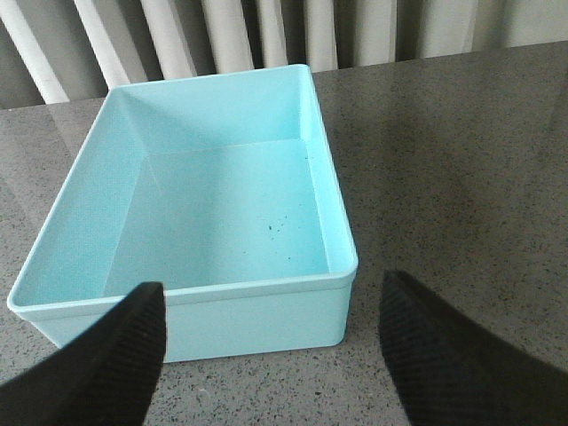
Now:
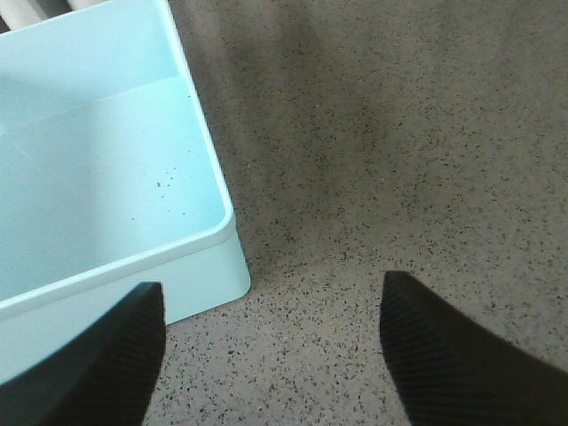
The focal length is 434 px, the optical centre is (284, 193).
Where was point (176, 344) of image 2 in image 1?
[268, 373]
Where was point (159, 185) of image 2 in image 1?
[270, 228]
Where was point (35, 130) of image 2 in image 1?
[172, 159]
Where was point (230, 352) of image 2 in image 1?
[317, 393]
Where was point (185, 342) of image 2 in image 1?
[277, 372]
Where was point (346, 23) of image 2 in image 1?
[459, 122]
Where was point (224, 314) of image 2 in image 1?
[315, 357]
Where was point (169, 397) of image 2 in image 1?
[257, 418]
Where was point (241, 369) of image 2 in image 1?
[326, 411]
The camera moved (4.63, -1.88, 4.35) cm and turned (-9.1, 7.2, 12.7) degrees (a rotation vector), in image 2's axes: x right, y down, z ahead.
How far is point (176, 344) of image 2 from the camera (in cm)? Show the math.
In image 1: (268, 373)
Lens distortion: small
With the camera's turn undone = (268, 373) rotated by (9.1, -7.2, -12.7) degrees = (246, 303)
Shift in x = 246 - 176 = 70 px
Pixels from centre = 246 - 284 = -38 px
Depth = (focal length · move right - pixels from centre · move ahead) / shift = (434 · 4.63 - (-38) · 4.35) / 70 = (2009.42 - (-165.3)) / 70 = 2174.72 / 70 = 31.1 cm
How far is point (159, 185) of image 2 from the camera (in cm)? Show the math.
In image 1: (270, 228)
Lens distortion: small
With the camera's turn undone = (270, 228) rotated by (9.1, -7.2, -12.7) degrees = (216, 168)
Shift in x = 216 - 159 = 57 px
Pixels from centre = 216 - 284 = -68 px
Depth = (focal length · move right - pixels from centre · move ahead) / shift = (434 · 4.63 - (-68) · 4.35) / 57 = (2009.42 - (-295.8)) / 57 = 2305.22 / 57 = 40.4 cm
